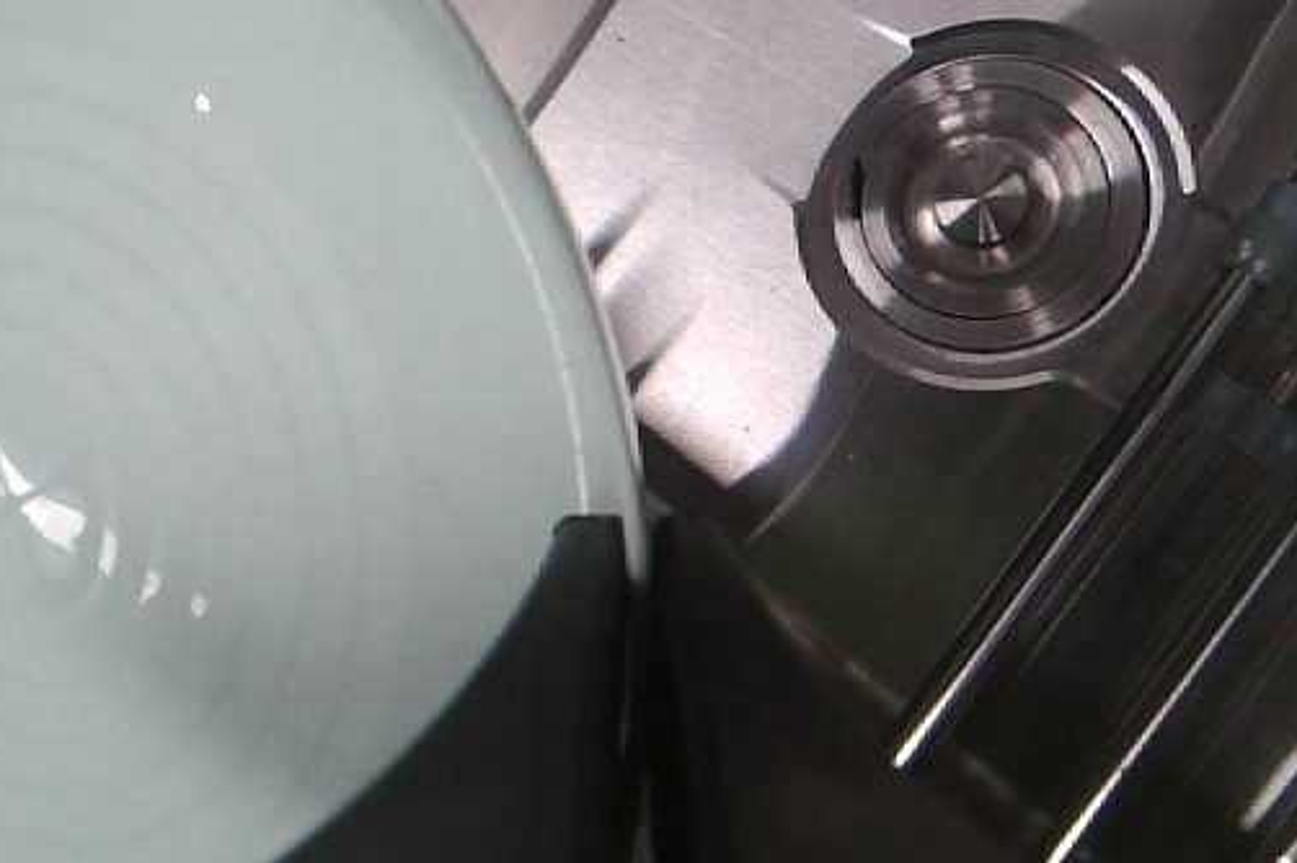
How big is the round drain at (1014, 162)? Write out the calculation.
Actual span: about 13.2 cm
Opposite edges: (878, 361), (1097, 44)
Apparent span = sqrt((1097 - 878)^2 + (361 - 44)^2) = 385 px
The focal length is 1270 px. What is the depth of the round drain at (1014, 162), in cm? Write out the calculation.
Distance from the camera = focal length * actual span / apparent span = 1270 * 13.2 / 385 = 43.5 cm
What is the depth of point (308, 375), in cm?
13.9
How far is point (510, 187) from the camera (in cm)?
12.9
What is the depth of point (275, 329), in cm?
14.0
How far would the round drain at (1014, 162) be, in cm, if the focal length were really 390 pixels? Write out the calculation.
Distance from the camera = focal length * actual span / apparent span = 390 * 13.2 / 385 = 13.4 cm
